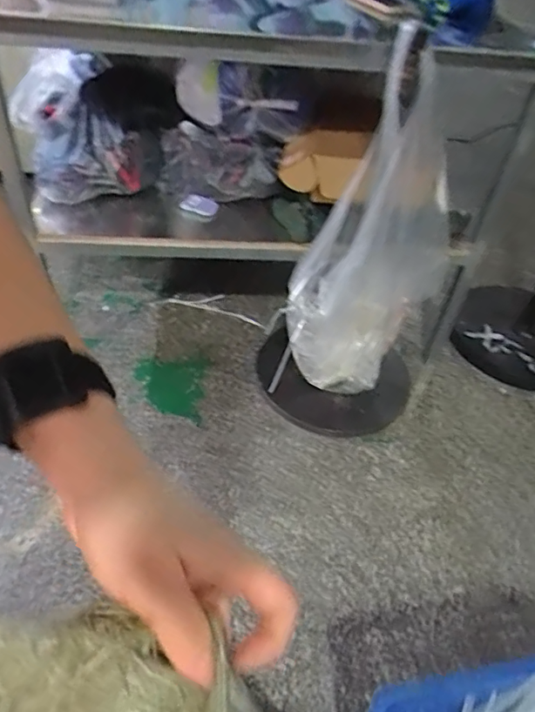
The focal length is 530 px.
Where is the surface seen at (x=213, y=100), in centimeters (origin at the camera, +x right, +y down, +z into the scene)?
(-11.1, -52.7, 110.2)

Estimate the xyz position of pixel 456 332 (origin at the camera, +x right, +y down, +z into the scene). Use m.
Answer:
(0.529, -0.065, 1.499)

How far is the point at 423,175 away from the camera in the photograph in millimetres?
1055

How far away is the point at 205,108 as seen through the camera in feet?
3.782

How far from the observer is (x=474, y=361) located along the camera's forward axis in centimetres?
143.5

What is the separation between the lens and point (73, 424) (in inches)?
9.50

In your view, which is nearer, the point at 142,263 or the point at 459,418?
the point at 459,418

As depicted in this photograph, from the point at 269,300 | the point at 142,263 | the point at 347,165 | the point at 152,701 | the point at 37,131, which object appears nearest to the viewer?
the point at 152,701

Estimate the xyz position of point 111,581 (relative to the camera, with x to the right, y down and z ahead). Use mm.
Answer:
(-66, 95, 225)

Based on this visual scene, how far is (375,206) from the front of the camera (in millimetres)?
1124

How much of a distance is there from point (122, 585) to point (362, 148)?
41.08 inches

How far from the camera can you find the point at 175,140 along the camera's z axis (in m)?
1.170

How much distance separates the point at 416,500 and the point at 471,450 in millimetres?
202

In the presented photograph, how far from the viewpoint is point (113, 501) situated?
0.744 ft

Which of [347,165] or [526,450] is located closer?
[347,165]

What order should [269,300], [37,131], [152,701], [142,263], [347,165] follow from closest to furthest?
[152,701], [347,165], [37,131], [269,300], [142,263]

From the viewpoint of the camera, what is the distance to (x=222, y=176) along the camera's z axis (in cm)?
119.9

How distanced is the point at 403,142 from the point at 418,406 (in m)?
0.638

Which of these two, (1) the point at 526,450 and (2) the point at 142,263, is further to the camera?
(2) the point at 142,263

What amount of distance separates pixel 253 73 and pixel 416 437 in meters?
0.893

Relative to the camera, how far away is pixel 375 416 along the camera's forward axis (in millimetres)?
1342

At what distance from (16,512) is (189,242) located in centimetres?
64.7

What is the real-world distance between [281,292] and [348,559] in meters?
0.832
